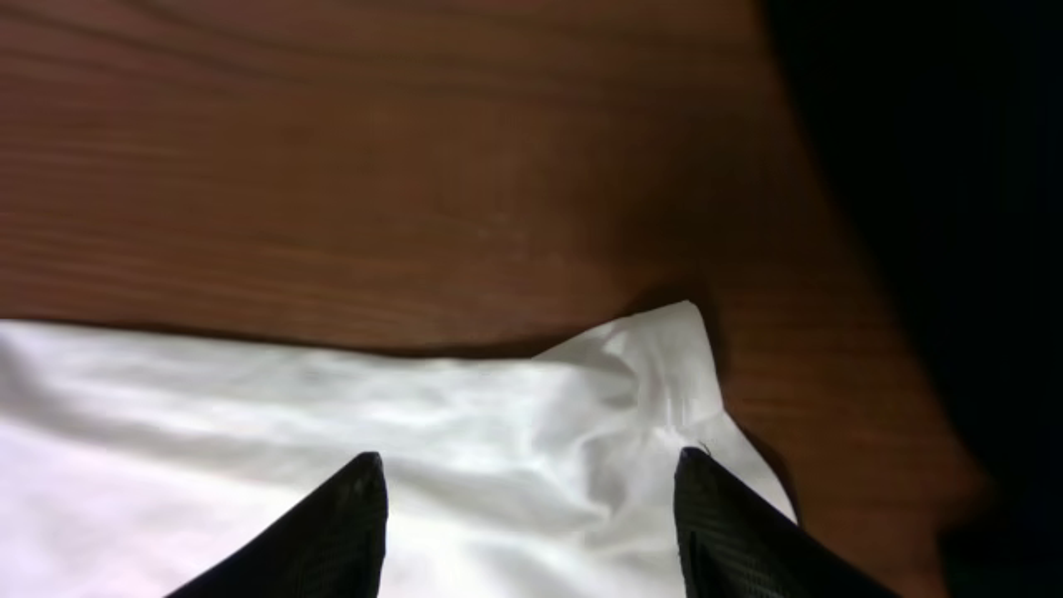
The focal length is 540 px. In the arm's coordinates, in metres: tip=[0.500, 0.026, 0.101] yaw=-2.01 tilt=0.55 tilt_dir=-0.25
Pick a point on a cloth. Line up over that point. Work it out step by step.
Cloth: at (525, 482)
Where the gripper would land: (559, 428)
Error right in the image ≈ -0.013 m
Error up in the image ≈ -0.020 m
Image right, in the arm's axes = (cos(yaw), sin(yaw)) = (cos(-2.01), sin(-2.01)) = (-0.425, -0.905)
Image up, in the arm's axes = (-sin(yaw), cos(yaw)) = (0.905, -0.425)
Move = error right × image right + error up × image up = -0.013 × (-0.425, -0.905) + (-0.020) × (0.905, -0.425) = (-0.013, 0.020) m
New position = tip + move = (0.500, 0.026) + (-0.013, 0.020) = (0.487, 0.046) m
Length of the move = √((-0.013)² + 0.020²) = 0.024 m
Lined up before moving (within 0.02 m)? 0.024 ≥ 0.02, so no
